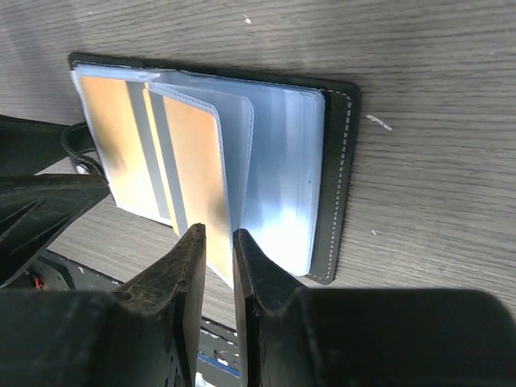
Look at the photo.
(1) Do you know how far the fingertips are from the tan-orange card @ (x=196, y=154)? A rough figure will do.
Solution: roughly 4 cm
